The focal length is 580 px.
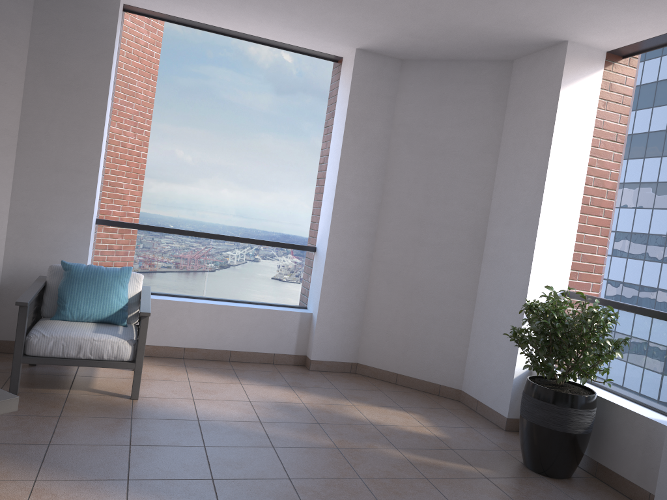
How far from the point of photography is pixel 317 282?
5.31 metres

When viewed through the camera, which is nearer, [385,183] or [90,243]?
[90,243]

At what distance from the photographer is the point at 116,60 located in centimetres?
488

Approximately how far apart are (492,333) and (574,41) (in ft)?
7.45

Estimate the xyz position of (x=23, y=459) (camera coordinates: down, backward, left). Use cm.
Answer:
(102, -280, 150)

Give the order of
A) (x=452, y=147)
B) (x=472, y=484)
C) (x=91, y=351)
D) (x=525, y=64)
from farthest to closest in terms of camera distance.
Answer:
1. (x=452, y=147)
2. (x=525, y=64)
3. (x=91, y=351)
4. (x=472, y=484)

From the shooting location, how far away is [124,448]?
121 inches

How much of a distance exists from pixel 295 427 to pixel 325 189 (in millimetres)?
2413

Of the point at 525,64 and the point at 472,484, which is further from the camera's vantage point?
the point at 525,64

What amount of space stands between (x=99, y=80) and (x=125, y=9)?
2.86 feet

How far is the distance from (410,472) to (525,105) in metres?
2.94

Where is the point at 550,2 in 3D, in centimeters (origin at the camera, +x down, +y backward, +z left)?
(-154, -358, -135)

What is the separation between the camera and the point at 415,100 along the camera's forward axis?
5163 millimetres

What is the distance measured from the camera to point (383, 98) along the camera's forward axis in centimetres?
521

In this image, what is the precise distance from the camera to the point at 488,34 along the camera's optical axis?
14.0 ft

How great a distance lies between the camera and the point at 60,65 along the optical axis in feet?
14.4

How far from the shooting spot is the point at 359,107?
5.14 m

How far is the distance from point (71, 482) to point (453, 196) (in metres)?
3.58

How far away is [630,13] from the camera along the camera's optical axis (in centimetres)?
359

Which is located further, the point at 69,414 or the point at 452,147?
the point at 452,147

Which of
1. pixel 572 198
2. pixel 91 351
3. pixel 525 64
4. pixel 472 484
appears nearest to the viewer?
pixel 472 484

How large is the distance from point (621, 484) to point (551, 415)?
587 millimetres

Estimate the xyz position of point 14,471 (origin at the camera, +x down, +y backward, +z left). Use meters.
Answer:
(1.03, -2.68, 1.48)
